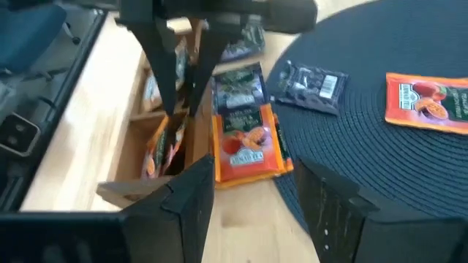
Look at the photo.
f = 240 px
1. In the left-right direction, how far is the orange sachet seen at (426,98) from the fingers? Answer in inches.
Should be 7.1 inches to the right.
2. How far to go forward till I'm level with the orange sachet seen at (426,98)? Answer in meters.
The orange sachet seen at (426,98): 0.132 meters.
